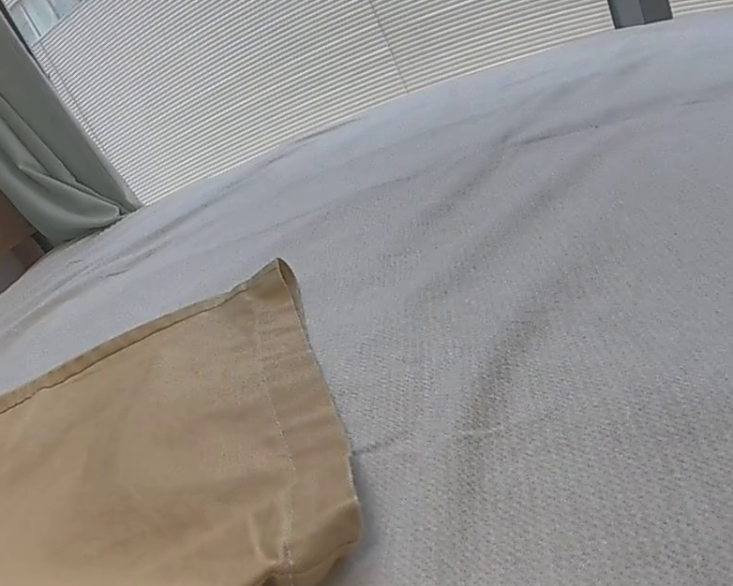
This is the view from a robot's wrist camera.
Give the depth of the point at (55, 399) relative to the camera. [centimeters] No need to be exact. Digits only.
27
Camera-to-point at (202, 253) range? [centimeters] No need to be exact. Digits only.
46
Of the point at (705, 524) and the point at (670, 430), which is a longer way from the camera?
point at (670, 430)
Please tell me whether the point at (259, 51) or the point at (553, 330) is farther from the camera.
point at (259, 51)
